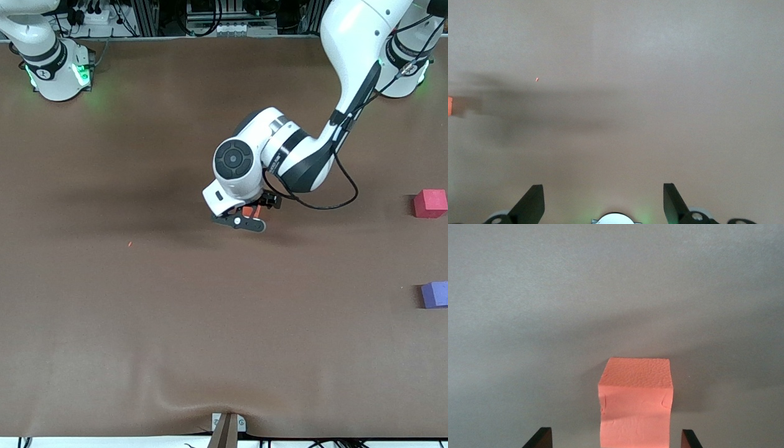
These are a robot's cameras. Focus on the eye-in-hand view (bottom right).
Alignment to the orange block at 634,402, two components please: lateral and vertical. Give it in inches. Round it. Move 1 inch to the right and 1 inch up.
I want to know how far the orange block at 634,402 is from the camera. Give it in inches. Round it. Close to 7 inches.
